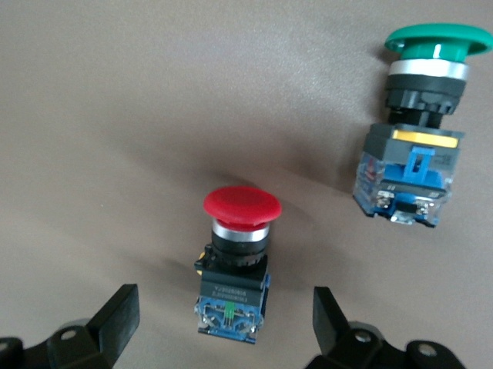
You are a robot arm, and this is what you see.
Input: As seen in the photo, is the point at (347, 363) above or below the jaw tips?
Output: The point at (347, 363) appears below the jaw tips in the photo.
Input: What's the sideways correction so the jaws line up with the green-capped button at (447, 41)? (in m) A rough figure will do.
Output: 0.09 m right, more or less.
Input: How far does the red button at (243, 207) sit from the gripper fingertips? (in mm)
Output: The fingertips are 55 mm from the red button at (243, 207).
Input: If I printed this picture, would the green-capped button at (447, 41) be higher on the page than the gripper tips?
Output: Yes.
